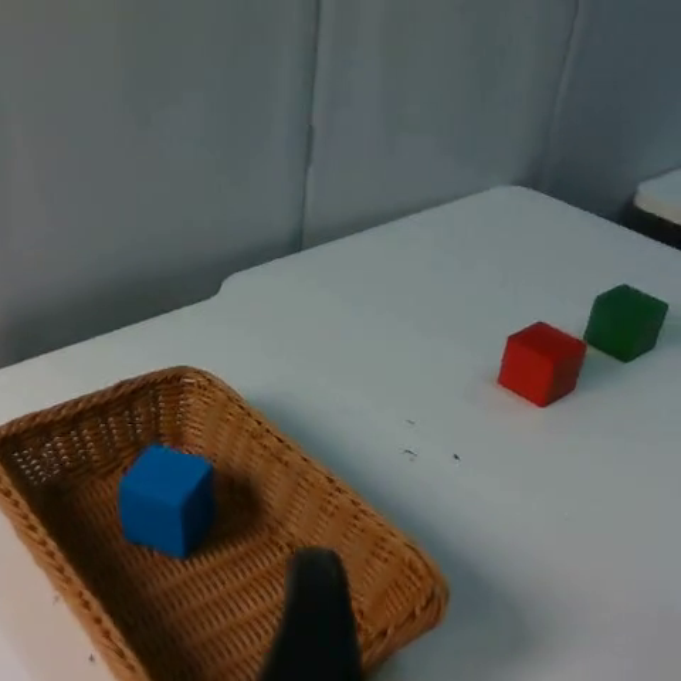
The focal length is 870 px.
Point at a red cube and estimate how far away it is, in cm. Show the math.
Position in the image: (539, 365)
Edges: (527, 401), (554, 326)
Size in the image = √((554 − 527)² + (401 − 326)²) = 80 px
True size ≈ 7.2 cm
Distance = focal length × true size ÷ size in the image = 870 × 7.2 ÷ 80 = 78.3 cm
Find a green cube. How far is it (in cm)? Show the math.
Position in the image: (627, 321)
Edges: (609, 355), (639, 292)
Size in the image = √((639 − 609)² + (355 − 292)²) = 70 px
True size ≈ 6.5 cm
Distance = focal length × true size ÷ size in the image = 870 × 6.5 ÷ 70 = 80.8 cm
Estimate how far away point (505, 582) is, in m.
0.598
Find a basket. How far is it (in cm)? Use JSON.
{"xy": [129, 390], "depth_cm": 66.5}
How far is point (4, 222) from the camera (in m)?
0.790
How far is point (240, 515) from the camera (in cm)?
63.0
